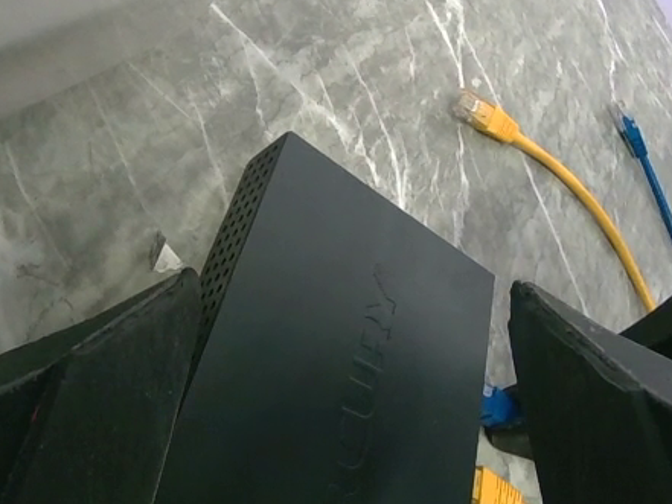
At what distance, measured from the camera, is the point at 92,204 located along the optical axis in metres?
0.167

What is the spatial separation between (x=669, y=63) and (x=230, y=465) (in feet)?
1.875

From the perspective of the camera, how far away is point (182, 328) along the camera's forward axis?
0.458ft

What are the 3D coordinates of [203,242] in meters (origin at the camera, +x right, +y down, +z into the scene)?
(-0.040, -0.003, 0.184)

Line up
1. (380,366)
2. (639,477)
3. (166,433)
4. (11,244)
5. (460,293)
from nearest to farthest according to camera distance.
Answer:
(639,477) → (166,433) → (11,244) → (380,366) → (460,293)

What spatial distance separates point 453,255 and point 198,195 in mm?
90

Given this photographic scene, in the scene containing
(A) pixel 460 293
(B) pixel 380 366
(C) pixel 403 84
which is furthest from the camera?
(C) pixel 403 84

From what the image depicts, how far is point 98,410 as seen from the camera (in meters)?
0.100

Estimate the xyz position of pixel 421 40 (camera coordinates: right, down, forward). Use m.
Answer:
(0.042, -0.105, 0.287)

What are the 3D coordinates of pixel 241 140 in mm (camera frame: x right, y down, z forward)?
(-32, -38, 204)

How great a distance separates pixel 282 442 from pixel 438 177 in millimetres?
152

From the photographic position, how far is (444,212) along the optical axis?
259 millimetres

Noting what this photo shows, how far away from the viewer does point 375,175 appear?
239 millimetres

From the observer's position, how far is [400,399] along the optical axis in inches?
7.00

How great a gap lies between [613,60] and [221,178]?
14.96 inches

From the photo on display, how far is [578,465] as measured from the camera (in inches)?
3.80

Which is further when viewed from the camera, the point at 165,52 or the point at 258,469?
the point at 165,52

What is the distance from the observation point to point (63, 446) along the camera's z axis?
9.0 cm

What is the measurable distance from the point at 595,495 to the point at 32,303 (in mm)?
131

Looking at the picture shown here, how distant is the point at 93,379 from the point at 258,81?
0.471 ft

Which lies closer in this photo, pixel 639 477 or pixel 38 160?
pixel 639 477

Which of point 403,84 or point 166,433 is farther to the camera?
point 403,84

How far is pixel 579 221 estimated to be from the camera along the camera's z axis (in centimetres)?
33.3
